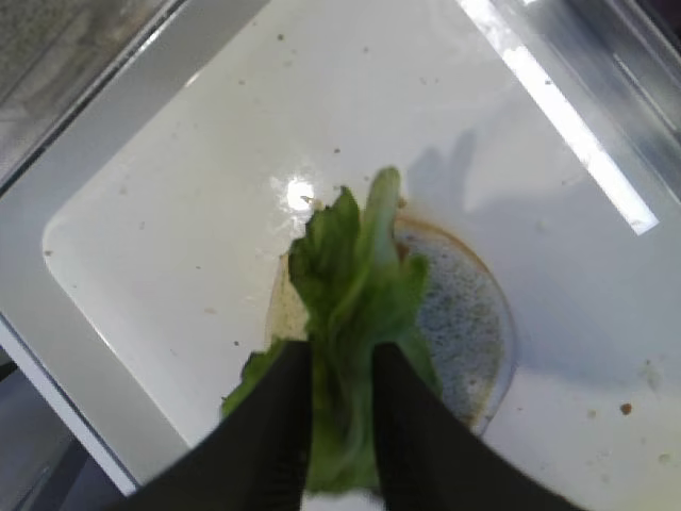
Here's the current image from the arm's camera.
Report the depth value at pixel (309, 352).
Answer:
about 11.0cm
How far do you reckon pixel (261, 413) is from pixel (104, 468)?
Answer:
about 18.5cm
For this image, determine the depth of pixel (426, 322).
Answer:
about 18.3cm
